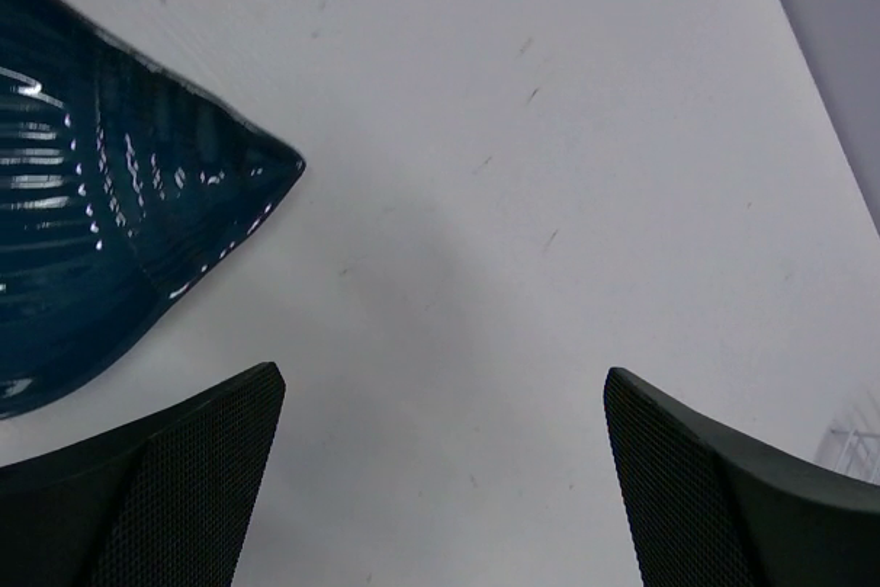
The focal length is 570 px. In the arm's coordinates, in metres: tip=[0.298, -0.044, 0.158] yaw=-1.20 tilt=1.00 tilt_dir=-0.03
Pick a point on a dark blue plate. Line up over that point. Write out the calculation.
Dark blue plate: pixel (137, 180)
Where the gripper would land: (291, 345)
Gap right in the picture: about -0.067 m
Gap up in the picture: about 0.068 m
Picture right, in the arm's axes = (cos(yaw), sin(yaw)) = (cos(-1.20), sin(-1.20)) = (0.362, -0.932)
Picture up, in the arm's axes = (-sin(yaw), cos(yaw)) = (0.932, 0.362)
Move = gap right * picture right + gap up * picture up = -0.067 * (0.362, -0.932) + 0.068 * (0.932, 0.362) = (0.039, 0.087) m
Target = tip + move = (0.298, -0.044) + (0.039, 0.087) = (0.337, 0.043) m
Length of the move = sqrt(0.039^2 + 0.087^2) = 0.095 m
Already lined up (within 0.02 m)? 0.095 >= 0.02, so no
